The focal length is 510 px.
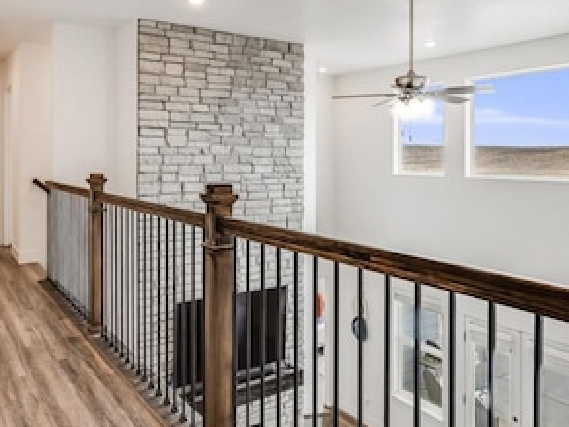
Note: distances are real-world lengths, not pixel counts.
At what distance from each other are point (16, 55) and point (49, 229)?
238 centimetres

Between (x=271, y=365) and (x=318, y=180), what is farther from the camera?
(x=318, y=180)

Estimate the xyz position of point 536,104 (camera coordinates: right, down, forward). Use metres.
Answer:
(2.79, -1.27, 5.90)

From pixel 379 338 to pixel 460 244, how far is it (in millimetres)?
1951

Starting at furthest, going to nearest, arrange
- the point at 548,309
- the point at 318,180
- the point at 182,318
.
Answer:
1. the point at 318,180
2. the point at 182,318
3. the point at 548,309

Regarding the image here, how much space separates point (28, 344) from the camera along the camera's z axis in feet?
10.7

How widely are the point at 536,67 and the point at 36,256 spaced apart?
19.7 feet

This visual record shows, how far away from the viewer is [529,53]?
587 centimetres

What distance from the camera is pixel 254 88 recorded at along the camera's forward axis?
5674 millimetres

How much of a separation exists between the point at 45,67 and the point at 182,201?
217 centimetres

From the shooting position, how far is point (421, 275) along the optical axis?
1.29 m

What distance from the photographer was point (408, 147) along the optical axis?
7.48m

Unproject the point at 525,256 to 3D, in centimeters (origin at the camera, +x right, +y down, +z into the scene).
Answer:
(263, 42, 604)

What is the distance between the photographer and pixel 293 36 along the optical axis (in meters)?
5.61

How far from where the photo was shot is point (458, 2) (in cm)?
439

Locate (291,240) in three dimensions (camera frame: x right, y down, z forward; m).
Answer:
(0.01, 0.08, 1.73)

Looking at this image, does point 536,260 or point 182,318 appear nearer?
point 182,318

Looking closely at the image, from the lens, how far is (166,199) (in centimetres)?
515

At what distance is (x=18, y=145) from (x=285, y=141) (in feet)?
10.6

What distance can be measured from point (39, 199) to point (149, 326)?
104 inches

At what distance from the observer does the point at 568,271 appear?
18.7 feet

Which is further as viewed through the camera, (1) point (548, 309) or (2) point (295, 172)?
(2) point (295, 172)

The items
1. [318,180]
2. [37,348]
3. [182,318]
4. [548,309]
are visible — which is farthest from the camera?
[318,180]
